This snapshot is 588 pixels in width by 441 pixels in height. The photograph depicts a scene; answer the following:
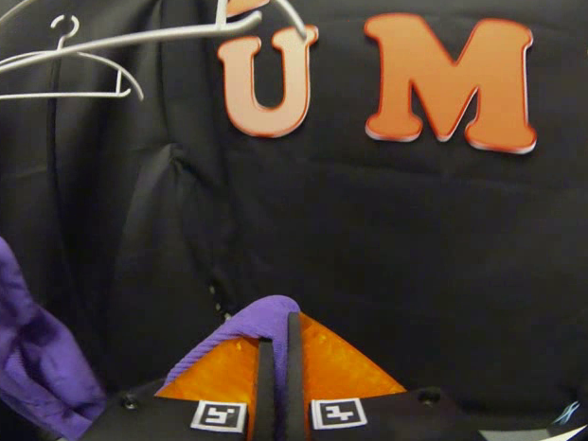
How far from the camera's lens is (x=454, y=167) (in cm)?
56.8

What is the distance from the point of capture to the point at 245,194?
880 mm

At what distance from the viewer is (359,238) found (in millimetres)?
718

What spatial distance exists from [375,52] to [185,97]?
0.649m

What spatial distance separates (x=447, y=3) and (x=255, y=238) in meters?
0.887

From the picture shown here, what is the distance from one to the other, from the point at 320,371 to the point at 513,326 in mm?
744

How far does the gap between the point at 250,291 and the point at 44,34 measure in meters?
1.186

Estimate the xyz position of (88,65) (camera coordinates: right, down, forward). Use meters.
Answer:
(-0.639, -0.528, 0.666)

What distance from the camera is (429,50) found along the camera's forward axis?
1.681 ft

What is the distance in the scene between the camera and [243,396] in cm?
8.0

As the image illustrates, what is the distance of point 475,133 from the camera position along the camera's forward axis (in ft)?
1.721

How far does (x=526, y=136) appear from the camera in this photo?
1.545ft

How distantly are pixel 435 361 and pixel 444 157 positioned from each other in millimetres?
589

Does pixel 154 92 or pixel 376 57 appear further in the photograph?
pixel 154 92

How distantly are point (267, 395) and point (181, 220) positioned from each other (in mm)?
1036

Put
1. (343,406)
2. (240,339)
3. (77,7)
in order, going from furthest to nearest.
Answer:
(77,7) → (240,339) → (343,406)

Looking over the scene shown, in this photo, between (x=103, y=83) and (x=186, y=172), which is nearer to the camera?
(x=103, y=83)

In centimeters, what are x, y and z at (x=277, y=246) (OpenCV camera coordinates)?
(-4.5, 8.4, 85.6)

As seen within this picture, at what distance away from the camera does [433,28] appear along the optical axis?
489 mm

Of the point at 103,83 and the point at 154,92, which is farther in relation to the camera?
the point at 154,92

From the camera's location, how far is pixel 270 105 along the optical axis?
75.1 centimetres

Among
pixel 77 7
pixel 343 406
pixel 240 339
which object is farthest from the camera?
pixel 77 7

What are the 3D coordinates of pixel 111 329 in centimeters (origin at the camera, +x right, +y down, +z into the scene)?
(-60.9, 44.7, 84.5)
